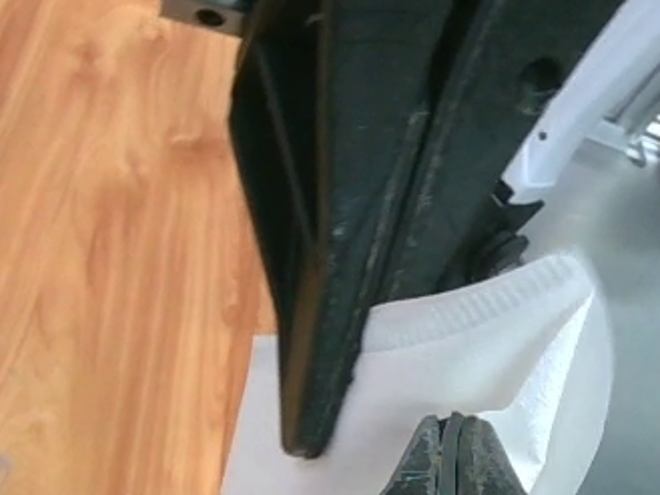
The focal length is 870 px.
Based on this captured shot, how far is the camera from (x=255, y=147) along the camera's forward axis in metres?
0.184

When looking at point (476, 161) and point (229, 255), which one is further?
point (229, 255)

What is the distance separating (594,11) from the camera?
0.134 m

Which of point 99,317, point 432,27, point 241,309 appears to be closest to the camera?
point 432,27

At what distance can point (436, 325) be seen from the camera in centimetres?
15.2

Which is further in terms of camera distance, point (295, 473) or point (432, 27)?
point (295, 473)

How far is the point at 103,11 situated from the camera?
711 mm

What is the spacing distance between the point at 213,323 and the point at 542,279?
0.440 metres

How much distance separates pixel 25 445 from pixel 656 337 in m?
0.500

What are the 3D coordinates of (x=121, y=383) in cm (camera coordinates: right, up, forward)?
(-12.0, -8.1, 52.6)

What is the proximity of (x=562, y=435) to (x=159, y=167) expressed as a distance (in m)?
0.525

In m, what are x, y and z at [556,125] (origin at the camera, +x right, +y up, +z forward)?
(0.130, 0.070, 0.490)

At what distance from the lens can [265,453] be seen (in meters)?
0.182

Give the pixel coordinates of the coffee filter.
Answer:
(508, 355)

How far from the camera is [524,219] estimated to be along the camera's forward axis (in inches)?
21.35

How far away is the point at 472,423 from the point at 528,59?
59 millimetres

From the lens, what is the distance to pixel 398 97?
0.457 ft

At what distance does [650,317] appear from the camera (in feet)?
2.383
